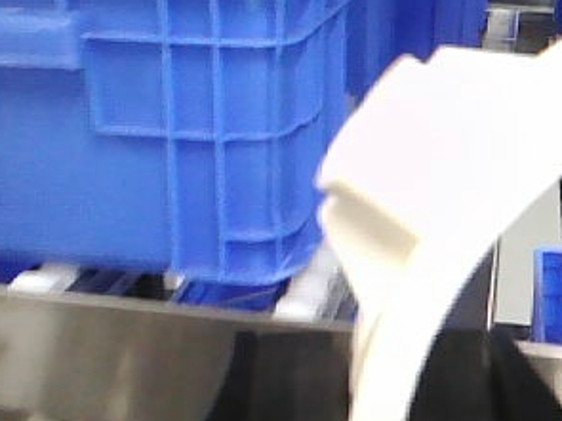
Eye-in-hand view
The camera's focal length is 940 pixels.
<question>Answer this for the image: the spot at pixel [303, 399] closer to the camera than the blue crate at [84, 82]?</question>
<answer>Yes.</answer>
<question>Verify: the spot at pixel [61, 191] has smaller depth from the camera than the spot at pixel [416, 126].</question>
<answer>No.</answer>
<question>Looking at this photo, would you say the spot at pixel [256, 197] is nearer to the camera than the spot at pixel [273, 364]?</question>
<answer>No.</answer>
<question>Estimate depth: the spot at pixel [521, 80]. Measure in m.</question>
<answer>Roughly 0.101 m from the viewpoint.</answer>
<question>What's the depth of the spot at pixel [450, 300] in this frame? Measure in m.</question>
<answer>It's 0.096 m away.</answer>
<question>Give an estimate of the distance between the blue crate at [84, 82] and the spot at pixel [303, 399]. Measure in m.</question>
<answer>It's about 0.405 m.</answer>
